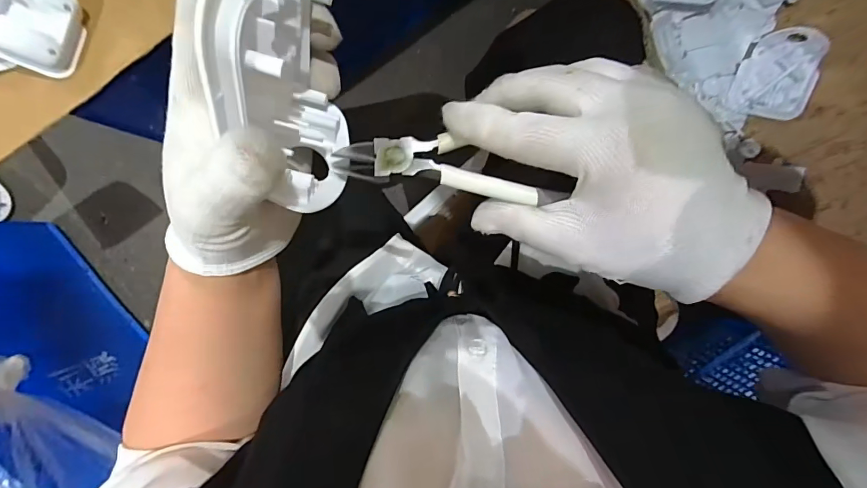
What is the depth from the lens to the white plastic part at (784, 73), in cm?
55.1
